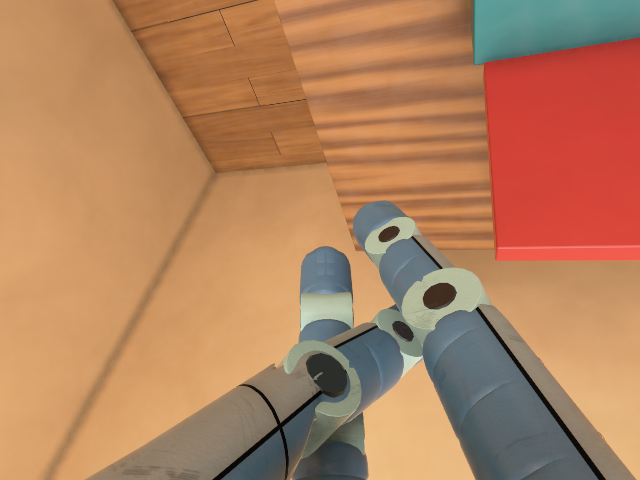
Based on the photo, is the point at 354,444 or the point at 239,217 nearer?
the point at 354,444

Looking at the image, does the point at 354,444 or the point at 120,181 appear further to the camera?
the point at 120,181

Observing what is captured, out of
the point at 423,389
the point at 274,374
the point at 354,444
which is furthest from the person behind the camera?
the point at 423,389

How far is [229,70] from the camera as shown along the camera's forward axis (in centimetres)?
160.2

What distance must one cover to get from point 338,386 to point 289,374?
1.0 cm

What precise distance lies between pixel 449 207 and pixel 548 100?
41.8cm

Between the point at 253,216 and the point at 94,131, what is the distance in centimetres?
67.3

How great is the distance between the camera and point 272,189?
1.846m

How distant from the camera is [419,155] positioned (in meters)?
0.738

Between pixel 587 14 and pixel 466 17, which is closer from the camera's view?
pixel 587 14

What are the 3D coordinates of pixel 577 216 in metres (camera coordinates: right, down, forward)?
(0.220, -0.020, 0.341)

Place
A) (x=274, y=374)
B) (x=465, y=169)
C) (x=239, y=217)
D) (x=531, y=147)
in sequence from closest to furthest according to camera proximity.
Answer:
(x=274, y=374), (x=531, y=147), (x=465, y=169), (x=239, y=217)

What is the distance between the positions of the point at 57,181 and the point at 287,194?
0.866 meters

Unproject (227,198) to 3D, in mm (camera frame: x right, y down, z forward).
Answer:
(-440, -198, 1897)

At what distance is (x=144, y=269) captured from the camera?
5.240 feet

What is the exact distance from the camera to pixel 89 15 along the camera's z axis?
1384 mm

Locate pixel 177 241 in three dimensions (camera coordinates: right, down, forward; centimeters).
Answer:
(-63.8, 0.7, 178.5)

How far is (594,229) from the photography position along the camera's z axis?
0.331m

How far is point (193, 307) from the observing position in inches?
59.10

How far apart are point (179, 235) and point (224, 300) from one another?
0.489 meters

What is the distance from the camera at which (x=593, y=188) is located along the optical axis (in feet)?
1.146

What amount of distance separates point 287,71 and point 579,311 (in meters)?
1.284

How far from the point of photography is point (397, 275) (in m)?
0.099
